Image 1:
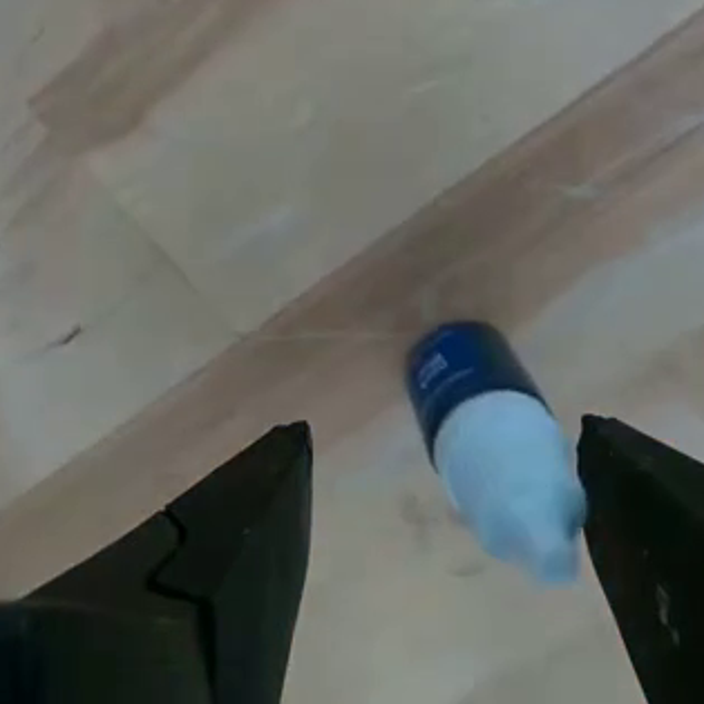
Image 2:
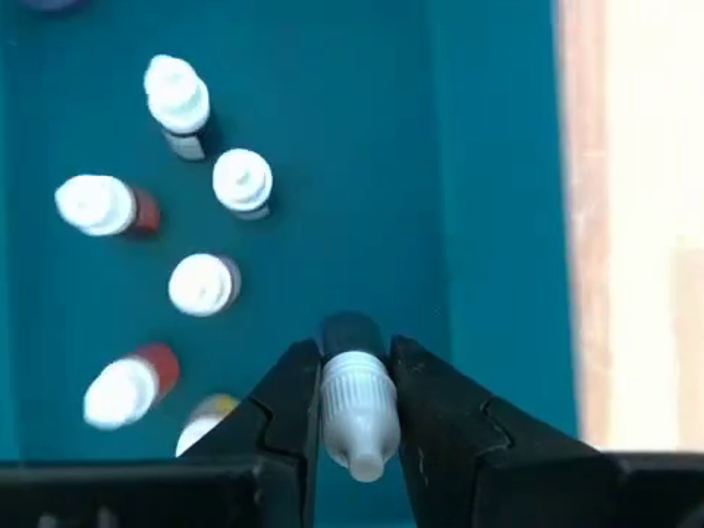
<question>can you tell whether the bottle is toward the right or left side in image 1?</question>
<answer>Right</answer>
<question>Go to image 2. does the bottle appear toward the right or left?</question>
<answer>Left</answer>
